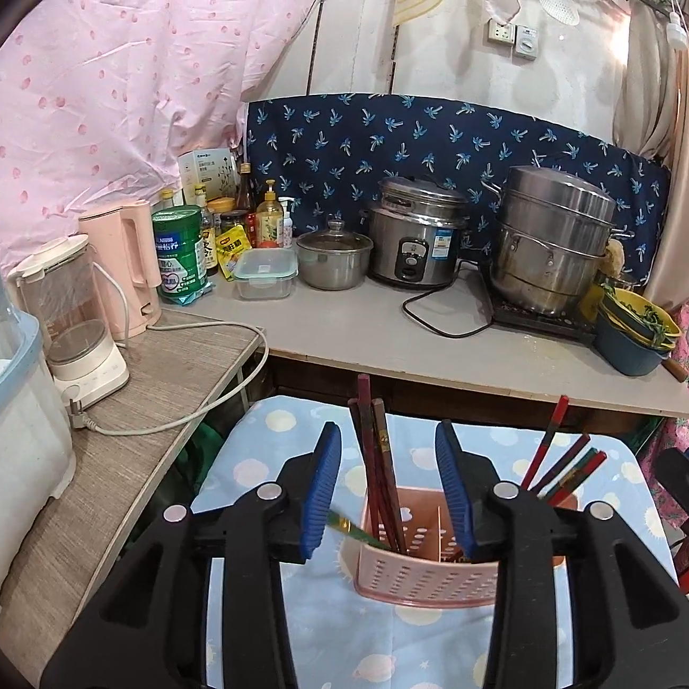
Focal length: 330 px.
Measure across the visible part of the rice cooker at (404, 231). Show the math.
True size ≈ 22.3 cm
Edges: (369, 228), (459, 238)
Size in the image = √((459 - 369)² + (238 - 228)²) = 91 px
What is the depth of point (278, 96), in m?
0.860
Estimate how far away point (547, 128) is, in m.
0.737
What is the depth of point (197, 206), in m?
0.598
